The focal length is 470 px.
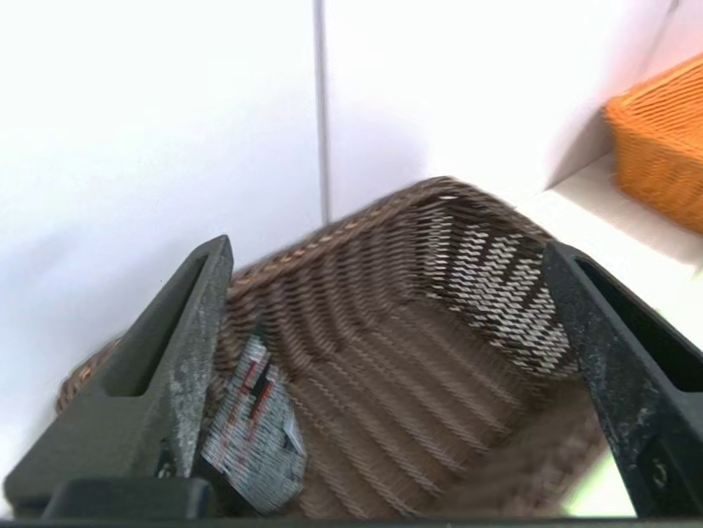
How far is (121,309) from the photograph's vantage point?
25.0cm

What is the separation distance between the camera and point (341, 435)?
31.7 centimetres

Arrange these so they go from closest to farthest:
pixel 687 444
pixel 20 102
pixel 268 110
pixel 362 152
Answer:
pixel 687 444 < pixel 20 102 < pixel 268 110 < pixel 362 152

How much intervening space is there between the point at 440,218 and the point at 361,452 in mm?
174

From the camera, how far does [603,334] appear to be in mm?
101

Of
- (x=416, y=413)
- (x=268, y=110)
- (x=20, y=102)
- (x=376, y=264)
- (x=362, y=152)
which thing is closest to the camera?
(x=20, y=102)

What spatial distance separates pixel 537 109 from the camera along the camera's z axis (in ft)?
1.289

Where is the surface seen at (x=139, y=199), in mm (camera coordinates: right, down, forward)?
(-98, -30, 218)

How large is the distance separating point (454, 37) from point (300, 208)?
13.8 cm

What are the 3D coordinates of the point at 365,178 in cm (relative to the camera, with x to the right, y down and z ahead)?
(0.9, -5.6, 31.0)

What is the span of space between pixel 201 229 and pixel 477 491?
203mm

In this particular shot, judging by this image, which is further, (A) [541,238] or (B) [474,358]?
(B) [474,358]

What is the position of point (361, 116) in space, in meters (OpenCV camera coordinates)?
(0.006, -0.085, 0.274)

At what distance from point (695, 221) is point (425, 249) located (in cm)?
29.0

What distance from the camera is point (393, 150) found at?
0.310 metres

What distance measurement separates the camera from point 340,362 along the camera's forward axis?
1.160ft

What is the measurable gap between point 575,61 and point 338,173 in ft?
0.789

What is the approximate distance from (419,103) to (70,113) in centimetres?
19.7

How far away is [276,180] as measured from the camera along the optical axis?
10.39 inches

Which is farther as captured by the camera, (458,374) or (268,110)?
(458,374)

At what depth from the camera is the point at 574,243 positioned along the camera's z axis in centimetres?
45.8

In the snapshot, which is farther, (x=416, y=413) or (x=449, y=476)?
(x=416, y=413)

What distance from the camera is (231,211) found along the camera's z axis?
25.7 cm
